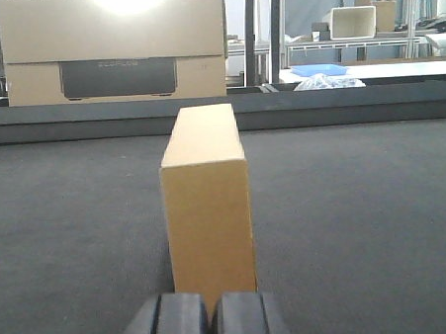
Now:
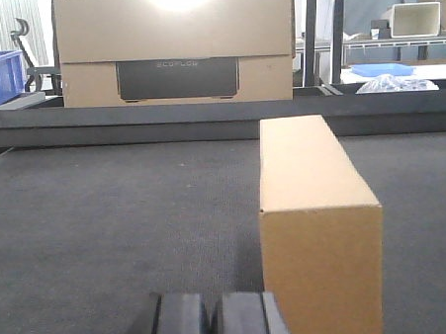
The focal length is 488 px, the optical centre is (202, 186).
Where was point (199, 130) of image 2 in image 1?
[141, 126]
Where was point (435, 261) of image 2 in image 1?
[332, 225]
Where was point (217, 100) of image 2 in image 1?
[156, 97]
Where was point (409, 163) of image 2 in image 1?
[326, 150]
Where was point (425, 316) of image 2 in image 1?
[316, 265]
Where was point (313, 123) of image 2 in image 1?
[221, 108]
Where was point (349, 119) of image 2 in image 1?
[278, 113]
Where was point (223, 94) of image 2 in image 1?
[162, 92]
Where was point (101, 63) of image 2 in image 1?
[45, 63]
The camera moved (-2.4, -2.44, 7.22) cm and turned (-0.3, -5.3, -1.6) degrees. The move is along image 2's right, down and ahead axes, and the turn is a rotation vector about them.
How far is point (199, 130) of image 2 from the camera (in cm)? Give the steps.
Same point in image 1: (141, 126)
Lens distortion: small
With the camera's turn undone = (141, 126) rotated by (0.3, 5.3, 1.6) degrees = (188, 123)
Shift in x = 188 - 199 = -11 px
Pixels from centre = 188 - 202 = -14 px
Depth = (focal length * move right - pixels from centre * move ahead) / shift = (488 * (-2.4) - (-14) * 7.22) / (-11) = (-1171.2 - (-101.08)) / (-11) = -1070.12 / (-11) = 97.3 cm
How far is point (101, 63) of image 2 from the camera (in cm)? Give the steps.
Same point in image 1: (45, 63)
Lens distortion: small
With the camera's turn undone = (45, 63) rotated by (0.3, 5.3, 1.6) degrees = (97, 60)
Shift in x = 97 - 101 = -4 px, too small to triangulate
Depth ~ 98.1 cm
